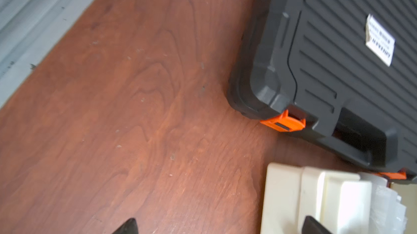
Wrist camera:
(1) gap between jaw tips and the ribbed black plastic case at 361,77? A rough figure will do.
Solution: 24 cm from the fingertips.
